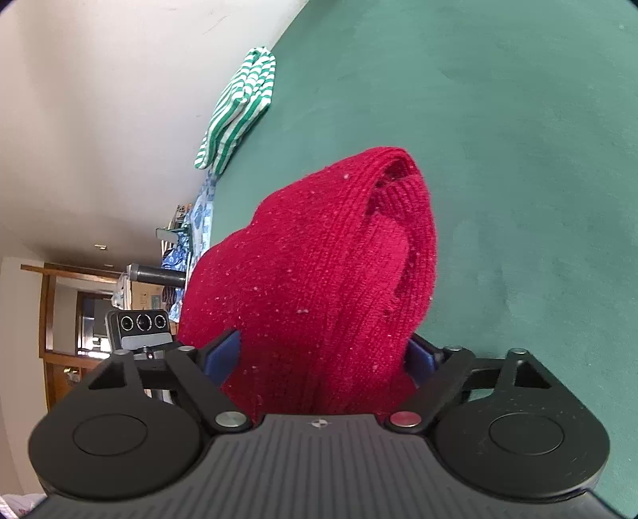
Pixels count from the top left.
depth separation the surface at (480, 488) to the surface at (416, 19)	0.134 meters
the surface at (325, 296) depth (from camera)	0.118 meters
the surface at (179, 137) camera depth	0.726 meters
